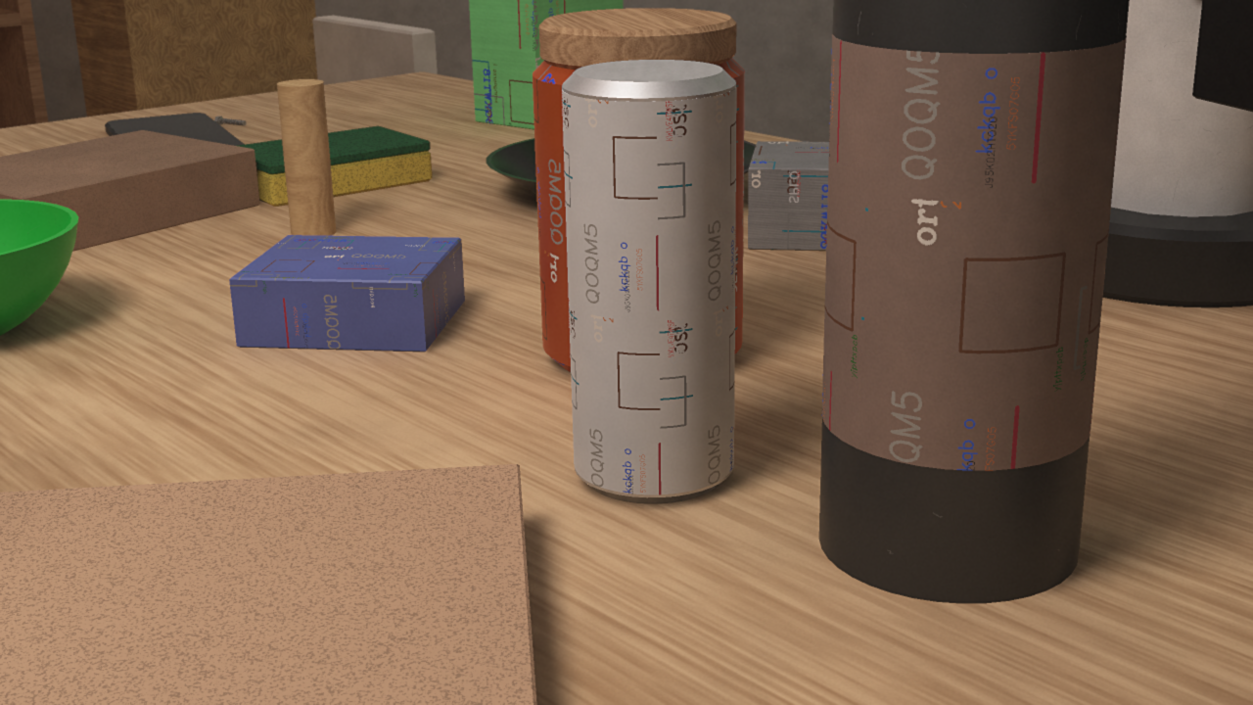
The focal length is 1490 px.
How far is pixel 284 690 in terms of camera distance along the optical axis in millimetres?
336

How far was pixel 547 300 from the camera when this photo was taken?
58.5cm

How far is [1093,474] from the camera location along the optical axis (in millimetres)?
490

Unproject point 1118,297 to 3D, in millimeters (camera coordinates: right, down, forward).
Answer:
(220, -25, 666)

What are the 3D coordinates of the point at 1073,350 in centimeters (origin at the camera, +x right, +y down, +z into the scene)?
(11.8, -0.1, 39.5)

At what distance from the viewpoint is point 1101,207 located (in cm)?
38.8

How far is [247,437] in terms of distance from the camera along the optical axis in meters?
0.534

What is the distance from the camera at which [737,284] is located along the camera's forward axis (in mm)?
584

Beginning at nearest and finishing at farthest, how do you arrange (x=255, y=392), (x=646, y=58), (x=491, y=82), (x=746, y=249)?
(x=646, y=58) → (x=255, y=392) → (x=746, y=249) → (x=491, y=82)

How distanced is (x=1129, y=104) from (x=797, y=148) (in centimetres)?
18.1

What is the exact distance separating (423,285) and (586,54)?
128mm

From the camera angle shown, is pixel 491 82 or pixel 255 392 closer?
pixel 255 392

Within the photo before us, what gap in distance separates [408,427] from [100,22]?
2.147 metres

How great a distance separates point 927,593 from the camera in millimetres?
412

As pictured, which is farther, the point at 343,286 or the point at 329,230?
the point at 329,230

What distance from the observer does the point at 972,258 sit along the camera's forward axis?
37.8 centimetres

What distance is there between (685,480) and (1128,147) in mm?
321
